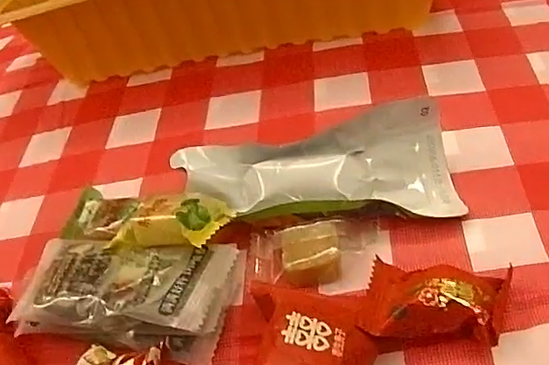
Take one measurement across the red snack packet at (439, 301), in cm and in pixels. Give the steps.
True size ~ 4.5 cm
Edge pixels: (366, 296), (503, 307)
Apparent size = sqrt((503 - 366)**2 + (307 - 296)**2) = 137 px
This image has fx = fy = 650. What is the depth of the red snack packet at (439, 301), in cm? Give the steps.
Depth = focal length * true size / apparent size = 650 * 4.5 / 137 = 21.4 cm
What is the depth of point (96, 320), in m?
0.213
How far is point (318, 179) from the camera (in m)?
0.244
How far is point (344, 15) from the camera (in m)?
0.336
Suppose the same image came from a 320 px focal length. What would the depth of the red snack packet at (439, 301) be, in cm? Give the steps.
Depth = focal length * true size / apparent size = 320 * 4.5 / 137 = 10.5 cm
